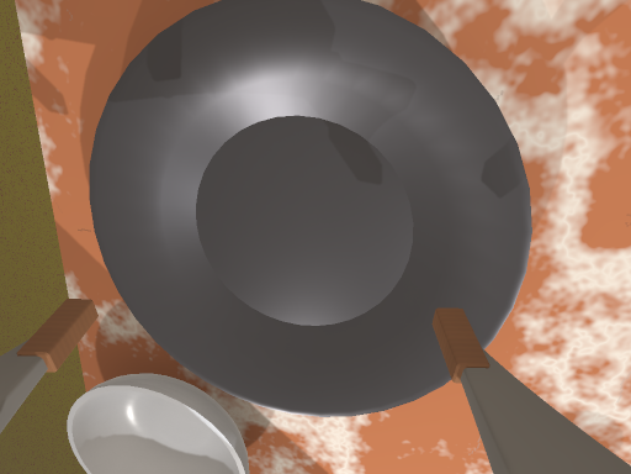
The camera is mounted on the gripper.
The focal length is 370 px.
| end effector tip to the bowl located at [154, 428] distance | 0.16 m |
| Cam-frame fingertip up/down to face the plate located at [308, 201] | up |
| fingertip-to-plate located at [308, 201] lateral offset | 0.01 m to the right |
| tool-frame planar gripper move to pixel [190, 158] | 0.04 m to the left / 0.03 m up |
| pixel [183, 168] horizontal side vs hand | left |
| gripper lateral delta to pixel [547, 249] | 0.10 m to the right |
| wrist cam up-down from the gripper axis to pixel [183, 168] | 0.02 m up |
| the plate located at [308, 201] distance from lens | 0.14 m |
